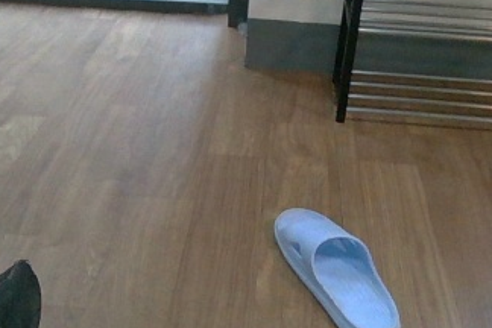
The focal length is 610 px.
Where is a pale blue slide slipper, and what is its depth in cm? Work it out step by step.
Position in the image: (333, 261)
Endpoints: (314, 293), (368, 252)
Apparent span = sqrt((368 - 314)**2 + (293 - 252)**2) = 68 px
Real span ~ 8.8 cm
Distance from the camera = focal length * real span / apparent span = 610 * 8.8 / 68 = 78.9 cm
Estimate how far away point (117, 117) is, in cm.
115.7
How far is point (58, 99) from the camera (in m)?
1.221
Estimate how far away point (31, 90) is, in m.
1.263
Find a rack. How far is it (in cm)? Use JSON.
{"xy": [460, 108], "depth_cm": 118.8}
